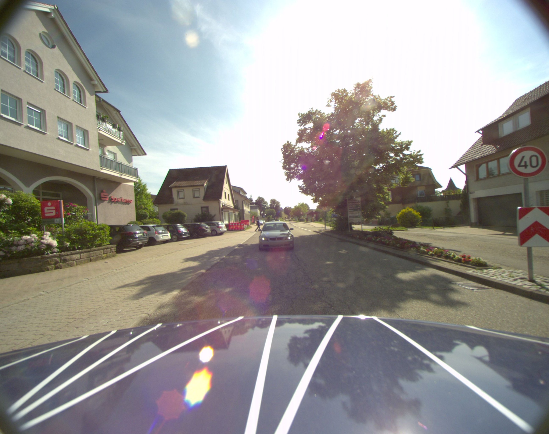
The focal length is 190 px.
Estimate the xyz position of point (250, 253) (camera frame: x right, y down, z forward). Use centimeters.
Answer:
(-125, 174, 964)

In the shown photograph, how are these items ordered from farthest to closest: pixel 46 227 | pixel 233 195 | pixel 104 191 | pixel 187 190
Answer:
pixel 233 195, pixel 187 190, pixel 104 191, pixel 46 227

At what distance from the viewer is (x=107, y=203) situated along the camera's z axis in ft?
52.1

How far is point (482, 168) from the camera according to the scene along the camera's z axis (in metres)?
16.2

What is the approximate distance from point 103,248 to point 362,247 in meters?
12.3

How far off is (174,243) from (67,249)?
7966mm

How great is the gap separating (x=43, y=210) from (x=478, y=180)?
27.7 metres

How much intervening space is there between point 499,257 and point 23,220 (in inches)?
694

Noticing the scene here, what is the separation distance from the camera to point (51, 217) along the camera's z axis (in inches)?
299

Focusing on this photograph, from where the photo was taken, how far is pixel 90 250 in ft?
27.1

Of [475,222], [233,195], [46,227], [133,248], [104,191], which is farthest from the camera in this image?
[233,195]

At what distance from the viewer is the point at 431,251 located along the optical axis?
7.68m

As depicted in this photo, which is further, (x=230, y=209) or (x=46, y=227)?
(x=230, y=209)

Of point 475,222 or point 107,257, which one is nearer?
point 107,257

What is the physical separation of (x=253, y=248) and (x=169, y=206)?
874 inches

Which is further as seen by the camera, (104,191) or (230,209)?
(230,209)

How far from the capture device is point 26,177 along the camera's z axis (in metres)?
10.7

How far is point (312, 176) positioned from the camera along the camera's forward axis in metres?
16.7

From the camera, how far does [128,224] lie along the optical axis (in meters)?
16.6

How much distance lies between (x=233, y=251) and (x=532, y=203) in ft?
61.7

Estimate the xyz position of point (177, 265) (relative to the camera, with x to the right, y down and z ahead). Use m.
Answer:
(-3.91, 1.84, 7.67)

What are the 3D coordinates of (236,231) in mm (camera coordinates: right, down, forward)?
(-5380, 1671, 26786)

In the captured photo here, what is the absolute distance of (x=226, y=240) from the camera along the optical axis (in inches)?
643
